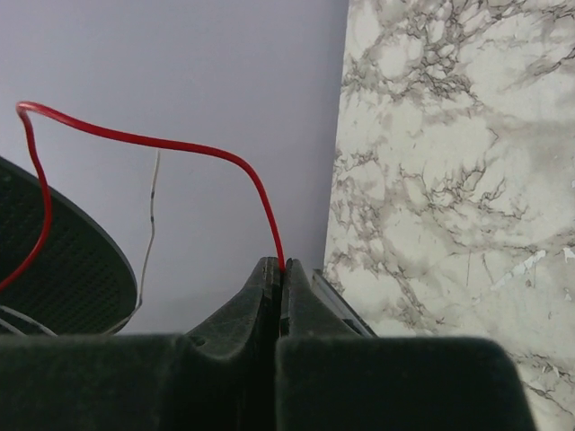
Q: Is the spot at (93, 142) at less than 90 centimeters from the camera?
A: yes
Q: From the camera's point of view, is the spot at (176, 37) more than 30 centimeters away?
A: yes
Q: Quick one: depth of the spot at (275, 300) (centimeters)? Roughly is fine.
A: 10
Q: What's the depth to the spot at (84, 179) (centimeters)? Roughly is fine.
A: 67
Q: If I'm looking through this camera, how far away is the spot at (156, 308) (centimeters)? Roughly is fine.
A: 73
